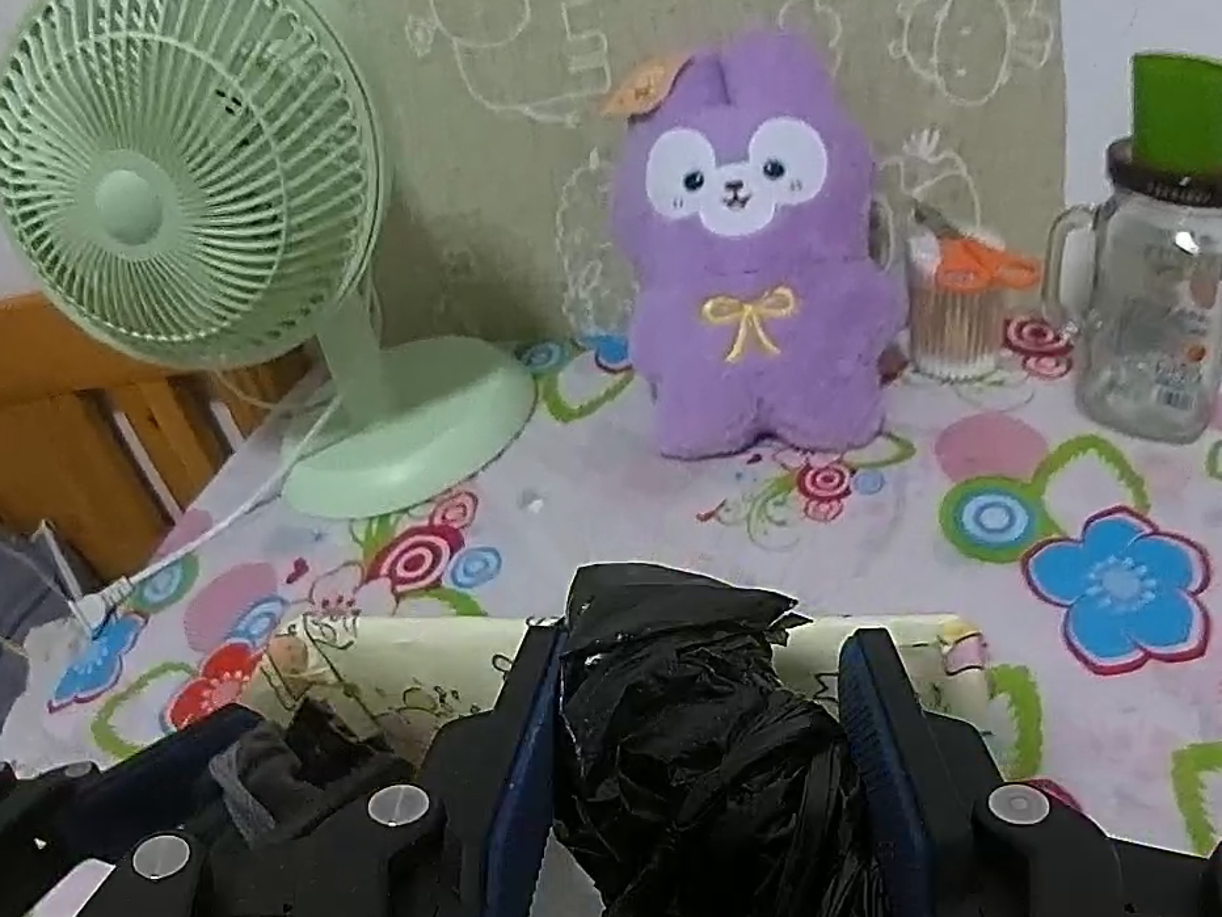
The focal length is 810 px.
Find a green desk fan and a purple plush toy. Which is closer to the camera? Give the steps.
Green desk fan: at (185, 126), depth ≈ 25.3 cm
Purple plush toy: at (767, 315), depth ≈ 37.4 cm
Comparison: 25.3 < 37.4
Answer: green desk fan
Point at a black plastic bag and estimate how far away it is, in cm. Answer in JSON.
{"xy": [709, 800], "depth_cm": 9.7}
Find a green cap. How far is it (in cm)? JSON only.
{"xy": [1183, 131], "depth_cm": 28.6}
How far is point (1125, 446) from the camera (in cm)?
36.9
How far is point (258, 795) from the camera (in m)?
0.12
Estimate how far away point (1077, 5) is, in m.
0.37
